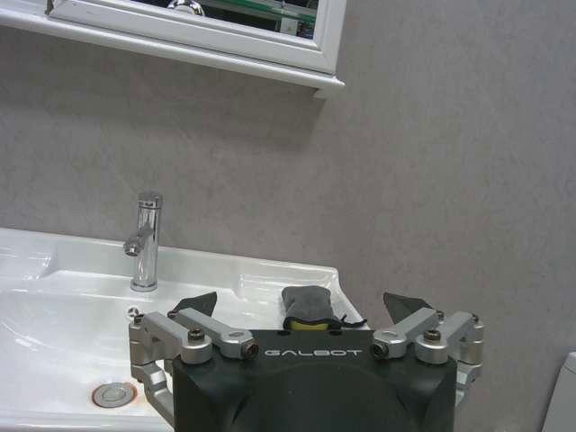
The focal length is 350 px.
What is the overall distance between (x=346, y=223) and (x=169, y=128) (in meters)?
0.436

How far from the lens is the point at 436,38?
0.761 metres

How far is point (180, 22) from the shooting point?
1.920 feet

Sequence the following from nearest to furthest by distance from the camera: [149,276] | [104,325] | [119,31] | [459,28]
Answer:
[119,31], [104,325], [149,276], [459,28]

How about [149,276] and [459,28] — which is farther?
[459,28]

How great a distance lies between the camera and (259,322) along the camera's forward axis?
0.658 meters

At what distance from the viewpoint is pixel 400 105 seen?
77.7 cm

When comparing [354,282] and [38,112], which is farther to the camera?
[354,282]

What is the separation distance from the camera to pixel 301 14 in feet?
2.116

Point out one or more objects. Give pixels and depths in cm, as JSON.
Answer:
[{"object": "towel", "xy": [310, 307], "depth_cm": 62.5}]

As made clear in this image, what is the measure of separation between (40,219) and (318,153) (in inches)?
23.40

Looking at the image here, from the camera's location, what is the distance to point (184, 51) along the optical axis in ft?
1.941

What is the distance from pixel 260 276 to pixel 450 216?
47.4 cm

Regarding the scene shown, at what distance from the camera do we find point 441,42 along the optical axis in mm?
764

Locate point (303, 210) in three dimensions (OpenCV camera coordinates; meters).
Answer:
(0.044, -0.019, 0.789)

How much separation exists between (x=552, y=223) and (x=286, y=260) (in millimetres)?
678

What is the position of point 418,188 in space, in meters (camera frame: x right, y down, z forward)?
(0.314, -0.070, 0.817)

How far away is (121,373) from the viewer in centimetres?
61.3
